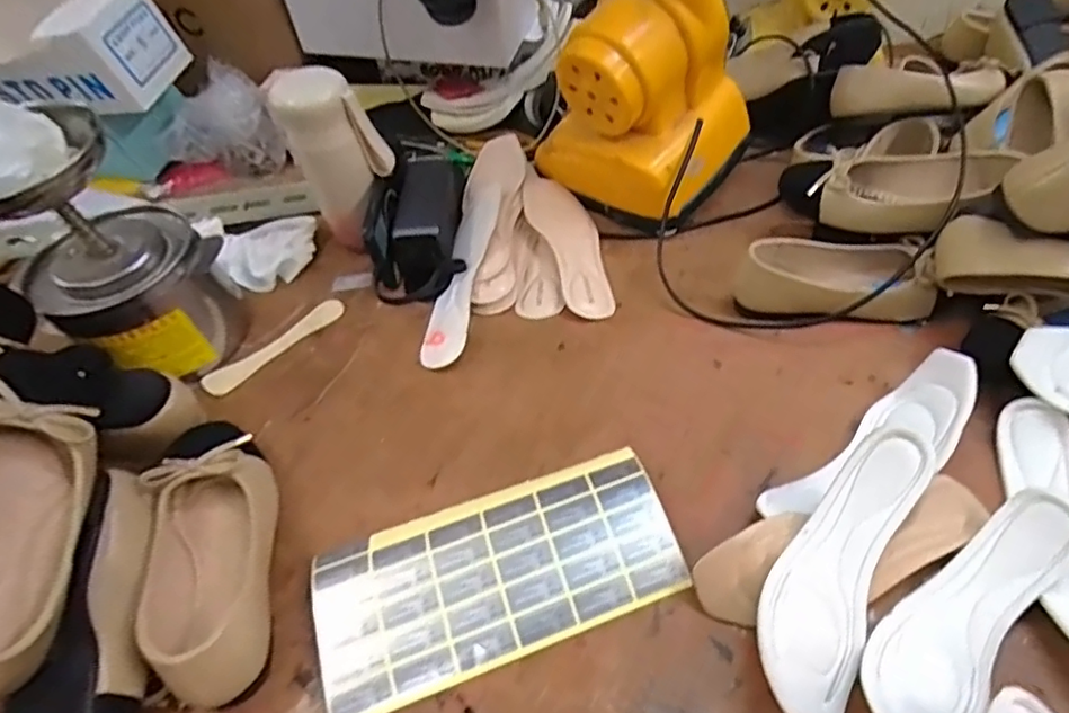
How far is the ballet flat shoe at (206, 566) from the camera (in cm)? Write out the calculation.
Edges: (215, 421), (202, 710)
True size across the line of sight ≈ 21.2 cm
Size in the image = √((215 − 202)² + (710 − 421)²) = 289 px
Focal length ≈ 650 px
Distance = focal length × true size / size in the image = 650 × 21.2 / 289 = 47.7 cm
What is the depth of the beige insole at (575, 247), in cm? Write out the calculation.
Edges: (534, 173), (601, 320)
True size across the line of sight ≈ 17.1 cm
Size in the image = √((601 − 534)² + (320 − 173)²) = 162 px
Distance = focal length × true size / size in the image = 650 × 17.1 / 162 = 68.6 cm
